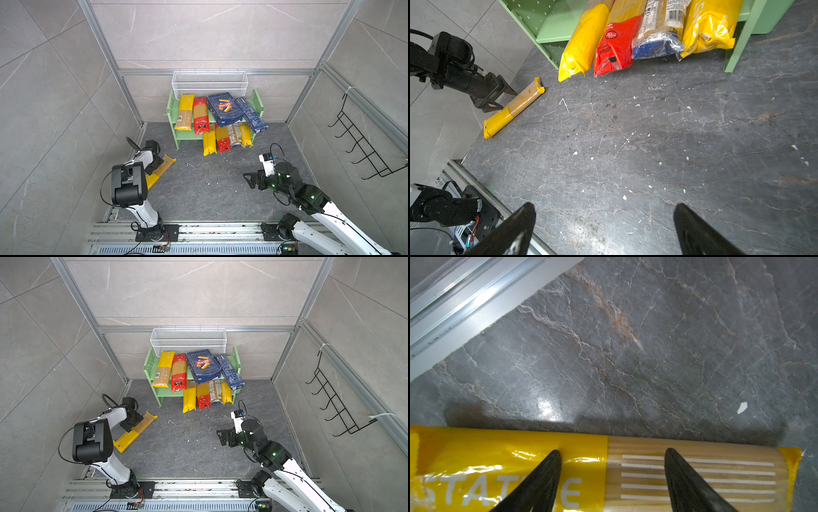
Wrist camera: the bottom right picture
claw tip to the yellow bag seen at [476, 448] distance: 8.8 centimeters
